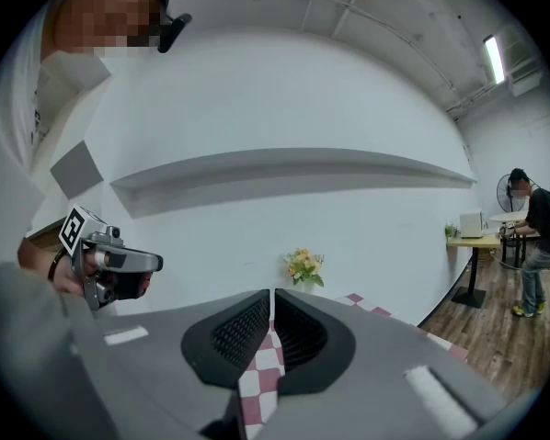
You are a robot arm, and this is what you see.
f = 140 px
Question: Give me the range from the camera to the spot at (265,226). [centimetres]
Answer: 63.6

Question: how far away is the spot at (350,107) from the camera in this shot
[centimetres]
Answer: 60.3

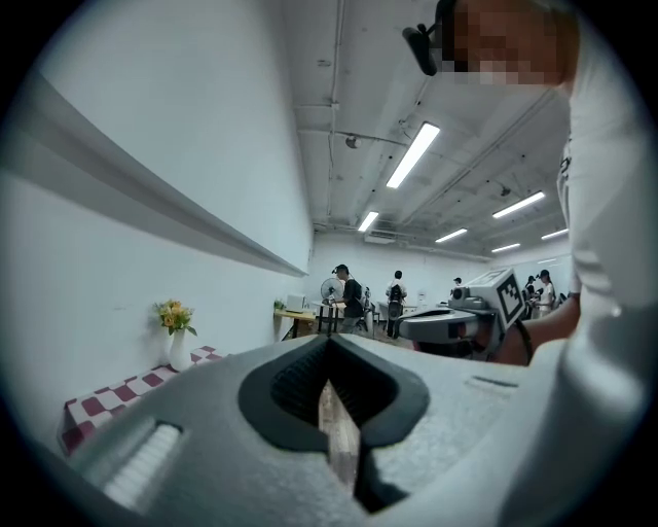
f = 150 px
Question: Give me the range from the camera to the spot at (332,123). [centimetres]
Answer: 142.2

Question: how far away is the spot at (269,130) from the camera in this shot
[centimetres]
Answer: 94.5

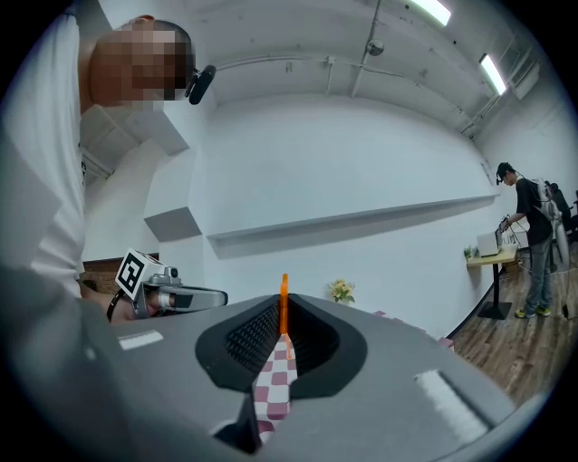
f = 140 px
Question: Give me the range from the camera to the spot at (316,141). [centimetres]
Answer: 100.4

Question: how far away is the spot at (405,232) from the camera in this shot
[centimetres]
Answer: 96.4

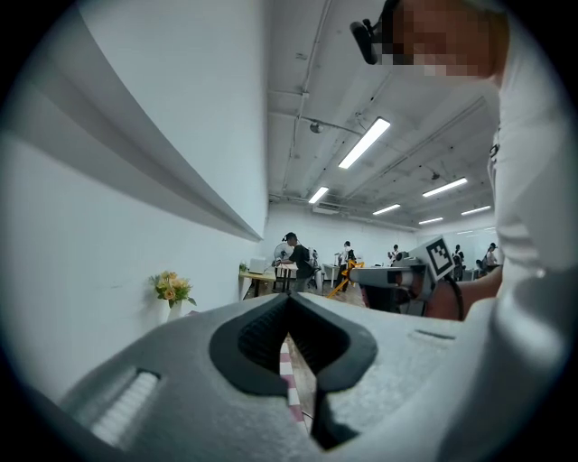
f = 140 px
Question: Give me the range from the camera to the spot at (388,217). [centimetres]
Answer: 512.1

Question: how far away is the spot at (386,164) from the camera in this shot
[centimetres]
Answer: 272.7

